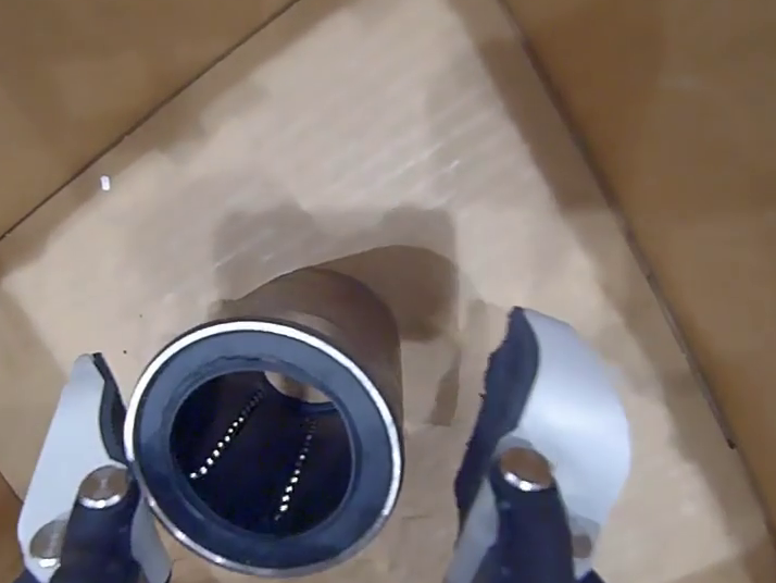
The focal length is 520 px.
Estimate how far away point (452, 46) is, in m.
0.130
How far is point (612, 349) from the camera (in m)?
0.143
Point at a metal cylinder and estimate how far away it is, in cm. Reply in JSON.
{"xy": [214, 428], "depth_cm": 11.0}
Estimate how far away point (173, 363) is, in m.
0.089
